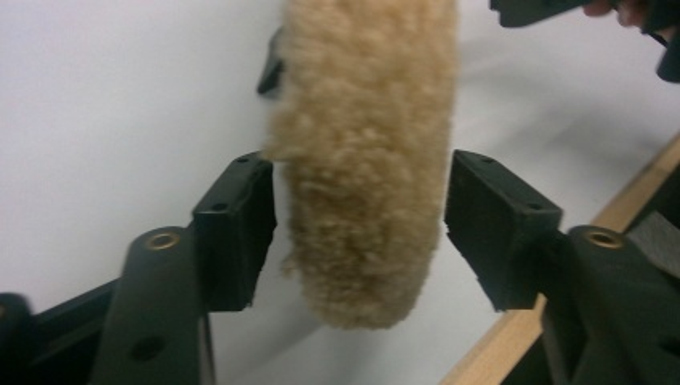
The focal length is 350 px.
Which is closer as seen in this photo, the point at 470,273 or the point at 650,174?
the point at 470,273

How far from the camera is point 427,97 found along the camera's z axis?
0.07 meters

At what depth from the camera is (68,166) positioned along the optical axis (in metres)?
0.15

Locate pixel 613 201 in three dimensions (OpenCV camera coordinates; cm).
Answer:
(18.8, 0.6, 23.7)

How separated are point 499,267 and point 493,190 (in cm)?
1.8

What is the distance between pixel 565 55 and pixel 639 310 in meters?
0.37

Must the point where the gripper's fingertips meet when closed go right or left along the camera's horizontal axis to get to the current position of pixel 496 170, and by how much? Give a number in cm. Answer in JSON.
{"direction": "right", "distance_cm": 3.6}

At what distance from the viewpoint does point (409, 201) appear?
0.08 meters

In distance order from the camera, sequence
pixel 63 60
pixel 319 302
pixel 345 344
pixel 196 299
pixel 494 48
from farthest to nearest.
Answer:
pixel 494 48, pixel 63 60, pixel 345 344, pixel 319 302, pixel 196 299

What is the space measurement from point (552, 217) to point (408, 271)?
0.114 ft

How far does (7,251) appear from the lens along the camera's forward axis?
0.13 m

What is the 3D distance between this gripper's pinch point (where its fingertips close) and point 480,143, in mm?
155

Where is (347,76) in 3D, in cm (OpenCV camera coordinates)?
(0.1, -2.4, 7.1)

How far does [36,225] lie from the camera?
0.13 m

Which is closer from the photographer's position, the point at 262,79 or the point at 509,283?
the point at 509,283

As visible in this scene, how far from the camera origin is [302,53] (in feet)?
0.24

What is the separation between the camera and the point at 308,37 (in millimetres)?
71

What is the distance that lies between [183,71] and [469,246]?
17.9 centimetres

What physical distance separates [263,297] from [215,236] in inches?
2.97

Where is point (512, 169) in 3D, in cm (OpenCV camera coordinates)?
(11.2, -1.5, 22.5)

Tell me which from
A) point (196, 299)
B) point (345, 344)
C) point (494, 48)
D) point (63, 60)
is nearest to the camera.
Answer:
point (196, 299)

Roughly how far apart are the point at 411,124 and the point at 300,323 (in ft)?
0.33

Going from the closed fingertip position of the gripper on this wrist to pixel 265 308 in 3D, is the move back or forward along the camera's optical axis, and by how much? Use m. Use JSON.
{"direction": "forward", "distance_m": 0.032}

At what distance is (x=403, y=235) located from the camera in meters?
0.08

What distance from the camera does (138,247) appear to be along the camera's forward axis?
0.229 ft

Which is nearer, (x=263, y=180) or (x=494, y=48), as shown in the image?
(x=263, y=180)

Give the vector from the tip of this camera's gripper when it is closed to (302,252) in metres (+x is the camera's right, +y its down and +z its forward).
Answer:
(-0.014, 0.020, -0.020)
